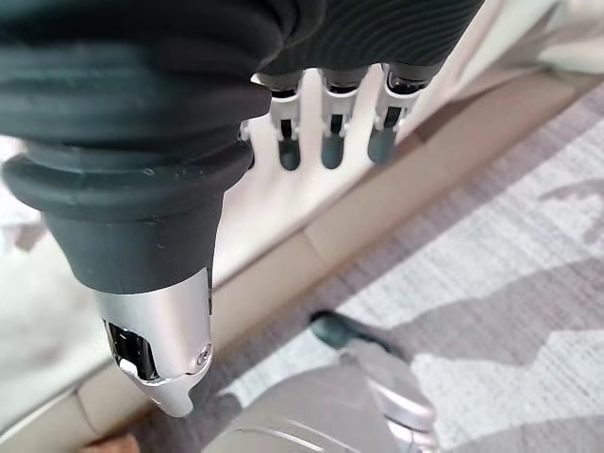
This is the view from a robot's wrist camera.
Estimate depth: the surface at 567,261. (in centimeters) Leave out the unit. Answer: 58.5
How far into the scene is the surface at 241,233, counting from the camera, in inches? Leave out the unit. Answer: 14.8
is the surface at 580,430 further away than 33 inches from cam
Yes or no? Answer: no
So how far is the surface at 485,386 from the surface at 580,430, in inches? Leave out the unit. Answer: 6.3
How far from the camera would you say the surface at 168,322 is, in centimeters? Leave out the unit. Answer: 6.6
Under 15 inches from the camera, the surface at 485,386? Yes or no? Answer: no
